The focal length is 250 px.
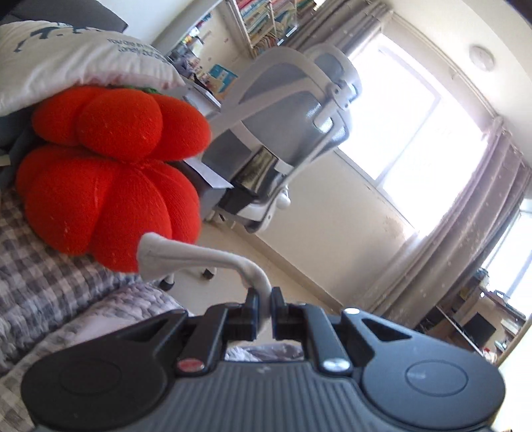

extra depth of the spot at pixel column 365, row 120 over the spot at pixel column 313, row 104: 113.3 cm
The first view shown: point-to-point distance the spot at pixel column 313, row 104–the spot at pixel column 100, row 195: 71.9 cm
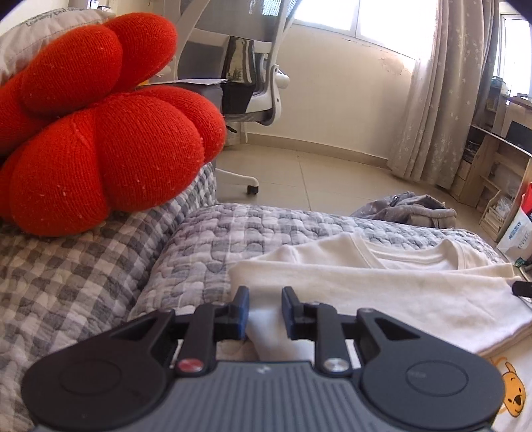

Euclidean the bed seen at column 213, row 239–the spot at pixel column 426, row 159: 212.5 cm
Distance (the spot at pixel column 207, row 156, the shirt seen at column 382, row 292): 25.2 cm
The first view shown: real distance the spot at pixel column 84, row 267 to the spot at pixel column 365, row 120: 221.8 cm
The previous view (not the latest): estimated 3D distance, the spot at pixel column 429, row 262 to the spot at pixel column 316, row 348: 223.2 cm
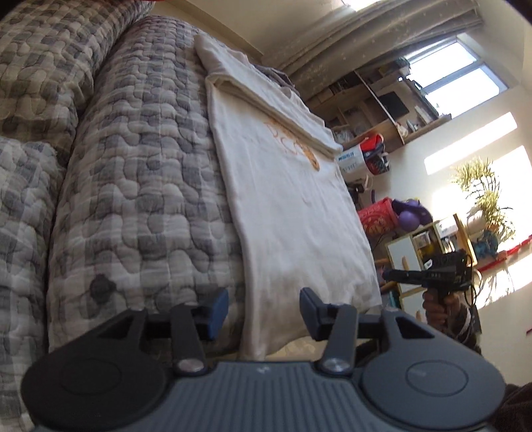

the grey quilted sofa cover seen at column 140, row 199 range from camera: 15.0 cm
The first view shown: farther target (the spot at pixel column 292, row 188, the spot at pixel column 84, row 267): the spot at pixel column 292, row 188
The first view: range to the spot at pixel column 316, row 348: 6.7 cm
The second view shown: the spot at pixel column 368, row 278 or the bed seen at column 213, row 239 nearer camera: the spot at pixel column 368, row 278
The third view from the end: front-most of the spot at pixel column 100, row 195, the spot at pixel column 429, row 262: the spot at pixel column 100, row 195
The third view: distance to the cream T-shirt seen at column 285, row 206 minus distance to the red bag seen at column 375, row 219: -150.1 cm
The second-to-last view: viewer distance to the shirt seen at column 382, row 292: 18.1 cm
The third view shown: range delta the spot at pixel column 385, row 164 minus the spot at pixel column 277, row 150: 153.5 cm
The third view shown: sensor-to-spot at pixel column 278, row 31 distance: 171.0 cm
